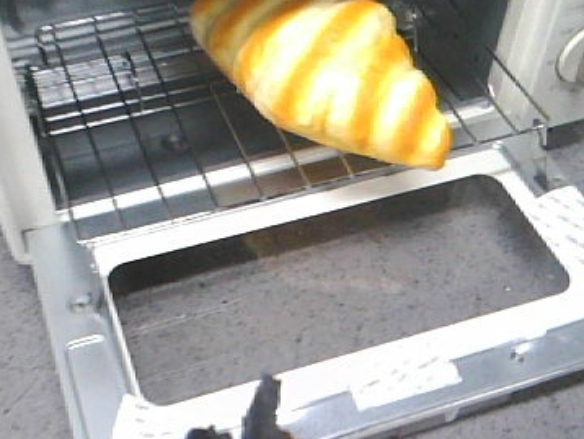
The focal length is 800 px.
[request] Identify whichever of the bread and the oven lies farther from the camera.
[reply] The oven.
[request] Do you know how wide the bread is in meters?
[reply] Roughly 0.065 metres.
